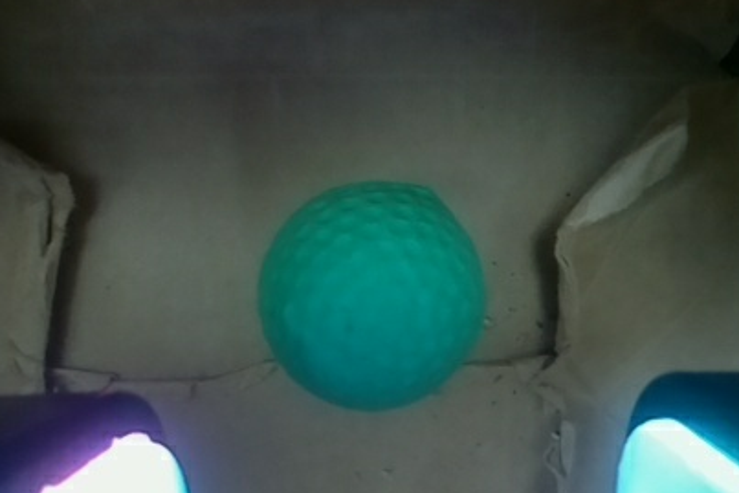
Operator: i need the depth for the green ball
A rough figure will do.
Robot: 95 mm.
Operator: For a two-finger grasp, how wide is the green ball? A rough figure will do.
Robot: 38 mm.
